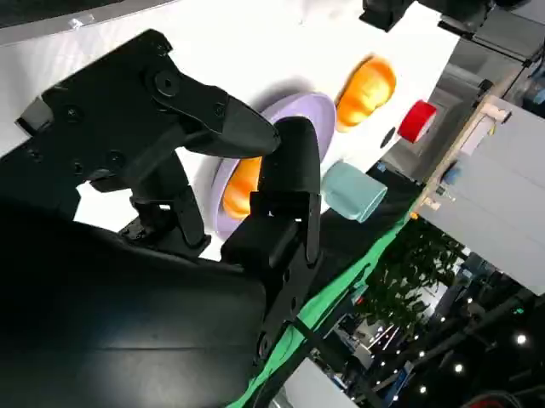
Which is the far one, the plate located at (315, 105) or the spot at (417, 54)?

The spot at (417, 54).

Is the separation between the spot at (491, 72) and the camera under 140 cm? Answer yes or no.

No.

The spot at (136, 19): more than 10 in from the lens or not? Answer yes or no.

No.

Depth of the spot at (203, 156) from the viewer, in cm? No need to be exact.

Approximately 29 cm.

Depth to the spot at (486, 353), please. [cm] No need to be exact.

Approximately 409 cm.

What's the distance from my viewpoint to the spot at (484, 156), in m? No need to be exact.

Approximately 2.15 m.

